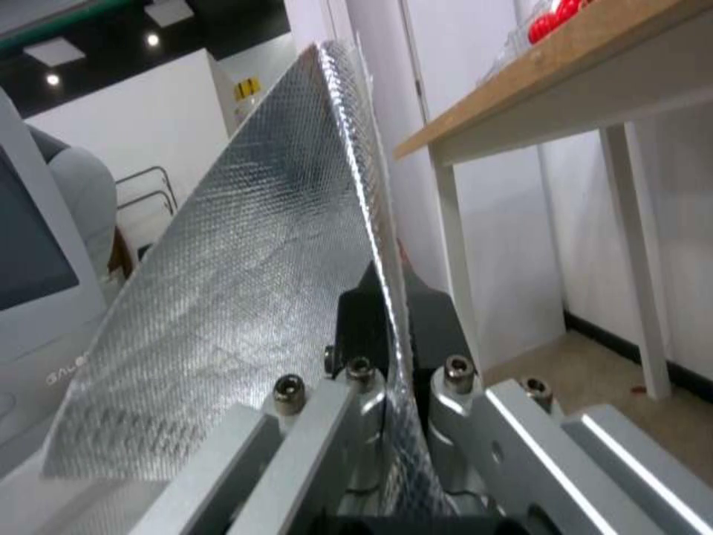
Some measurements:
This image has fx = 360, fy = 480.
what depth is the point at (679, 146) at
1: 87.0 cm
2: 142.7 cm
1
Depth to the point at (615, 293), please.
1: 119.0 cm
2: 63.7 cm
1
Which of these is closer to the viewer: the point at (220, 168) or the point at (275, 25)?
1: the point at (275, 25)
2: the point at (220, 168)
2
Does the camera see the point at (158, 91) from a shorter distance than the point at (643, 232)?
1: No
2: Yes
1
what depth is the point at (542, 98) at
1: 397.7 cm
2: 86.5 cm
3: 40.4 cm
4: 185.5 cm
3
